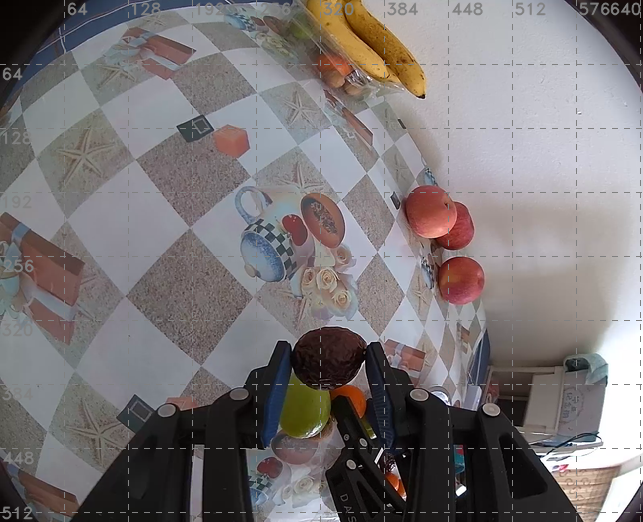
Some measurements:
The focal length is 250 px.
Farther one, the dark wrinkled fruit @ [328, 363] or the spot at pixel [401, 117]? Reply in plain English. Of the dark wrinkled fruit @ [328, 363] and the spot at pixel [401, 117], the more remote from the camera is the spot at pixel [401, 117].
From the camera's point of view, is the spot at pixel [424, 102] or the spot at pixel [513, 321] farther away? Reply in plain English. Ranking the spot at pixel [513, 321] and the spot at pixel [424, 102] by depth, the farther comes out as the spot at pixel [513, 321].
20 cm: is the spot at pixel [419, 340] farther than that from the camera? yes
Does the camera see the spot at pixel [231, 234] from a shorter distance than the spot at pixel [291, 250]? yes
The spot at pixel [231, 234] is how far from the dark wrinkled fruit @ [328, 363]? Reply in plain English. The estimated distance from the spot at pixel [231, 234] to the dark wrinkled fruit @ [328, 363] is 11.0 cm.
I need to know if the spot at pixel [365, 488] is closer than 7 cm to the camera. no
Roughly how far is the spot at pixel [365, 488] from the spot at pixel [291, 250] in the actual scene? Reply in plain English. The actual distance between the spot at pixel [365, 488] and the spot at pixel [291, 250] is close to 17.3 cm.
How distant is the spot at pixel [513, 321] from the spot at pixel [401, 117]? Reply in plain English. Going straight from the spot at pixel [401, 117] to the spot at pixel [513, 321] covers 56.9 cm.
